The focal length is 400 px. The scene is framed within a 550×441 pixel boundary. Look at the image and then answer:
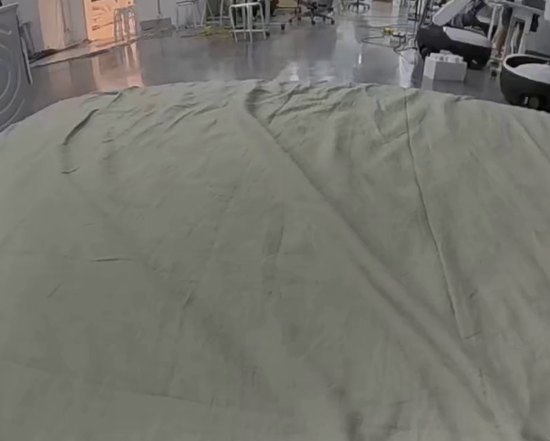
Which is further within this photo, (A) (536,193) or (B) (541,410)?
(A) (536,193)

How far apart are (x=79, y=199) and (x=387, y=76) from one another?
3049mm

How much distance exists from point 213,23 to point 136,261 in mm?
6202

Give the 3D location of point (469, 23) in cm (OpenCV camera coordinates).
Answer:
(185.9, -215.8, 360.1)

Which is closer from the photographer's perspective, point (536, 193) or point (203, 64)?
point (536, 193)

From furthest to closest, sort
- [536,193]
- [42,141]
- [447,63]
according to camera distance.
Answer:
[447,63], [42,141], [536,193]

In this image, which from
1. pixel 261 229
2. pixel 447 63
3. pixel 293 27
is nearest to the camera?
pixel 261 229

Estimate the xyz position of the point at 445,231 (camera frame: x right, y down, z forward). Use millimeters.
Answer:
(159, 7, 357)

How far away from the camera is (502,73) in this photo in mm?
2452

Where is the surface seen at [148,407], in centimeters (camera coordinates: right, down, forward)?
(-8.3, 10.9, 22.6)

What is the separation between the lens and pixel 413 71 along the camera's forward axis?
3.221 meters

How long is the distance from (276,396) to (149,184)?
0.326 meters

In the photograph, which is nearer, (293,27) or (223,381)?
(223,381)

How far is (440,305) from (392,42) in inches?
188.92

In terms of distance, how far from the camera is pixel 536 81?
7.098ft

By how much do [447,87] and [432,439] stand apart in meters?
3.026

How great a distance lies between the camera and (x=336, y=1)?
19.593ft

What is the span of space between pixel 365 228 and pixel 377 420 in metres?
0.196

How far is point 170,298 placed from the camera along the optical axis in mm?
306

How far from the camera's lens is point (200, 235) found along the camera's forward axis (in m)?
0.374

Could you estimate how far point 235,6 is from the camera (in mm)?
4640

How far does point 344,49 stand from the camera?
405.9 centimetres

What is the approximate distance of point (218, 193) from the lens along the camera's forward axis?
1.446 feet
